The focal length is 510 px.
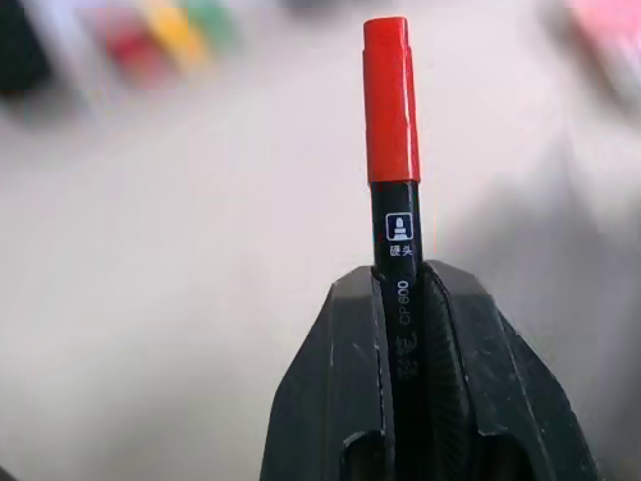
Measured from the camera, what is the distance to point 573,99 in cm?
37.2

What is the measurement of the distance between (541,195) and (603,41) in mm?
194

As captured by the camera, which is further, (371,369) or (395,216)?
(395,216)

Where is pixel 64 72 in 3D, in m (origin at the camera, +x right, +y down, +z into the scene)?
(-0.237, -0.156, 0.478)

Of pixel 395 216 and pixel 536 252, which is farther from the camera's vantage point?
pixel 536 252

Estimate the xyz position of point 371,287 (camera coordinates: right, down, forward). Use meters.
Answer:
(0.009, 0.008, 0.090)

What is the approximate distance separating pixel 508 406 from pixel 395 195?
0.154 ft

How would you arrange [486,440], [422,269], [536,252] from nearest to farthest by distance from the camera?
[486,440], [422,269], [536,252]

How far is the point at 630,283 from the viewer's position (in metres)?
0.251

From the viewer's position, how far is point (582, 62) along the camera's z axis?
40.5cm

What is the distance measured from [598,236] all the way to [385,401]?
0.853 feet

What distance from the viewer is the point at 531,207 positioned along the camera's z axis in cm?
29.7

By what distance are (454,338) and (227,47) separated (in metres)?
0.466

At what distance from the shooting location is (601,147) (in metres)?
0.330

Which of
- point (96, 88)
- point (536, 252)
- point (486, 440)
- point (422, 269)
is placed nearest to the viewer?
point (486, 440)

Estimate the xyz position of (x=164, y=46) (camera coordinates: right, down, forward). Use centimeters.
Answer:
(-14.9, -18.6, 49.0)

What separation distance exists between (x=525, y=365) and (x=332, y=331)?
0.028 metres

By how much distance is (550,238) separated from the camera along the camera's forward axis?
0.279m

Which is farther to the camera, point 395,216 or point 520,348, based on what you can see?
point 395,216

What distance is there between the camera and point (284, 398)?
0.068 meters

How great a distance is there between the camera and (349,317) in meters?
0.078

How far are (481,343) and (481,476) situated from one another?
17mm

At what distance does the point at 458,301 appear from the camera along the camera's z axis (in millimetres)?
78
